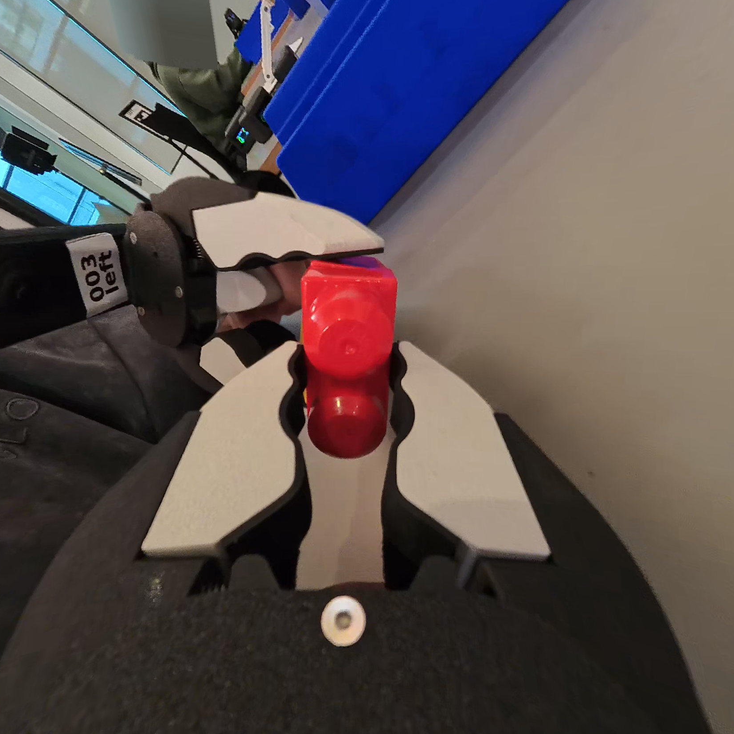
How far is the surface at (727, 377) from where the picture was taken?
12.9 centimetres
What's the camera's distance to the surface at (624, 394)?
14.7 centimetres
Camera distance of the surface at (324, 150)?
28.8 centimetres
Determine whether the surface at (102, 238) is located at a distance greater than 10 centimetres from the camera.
yes
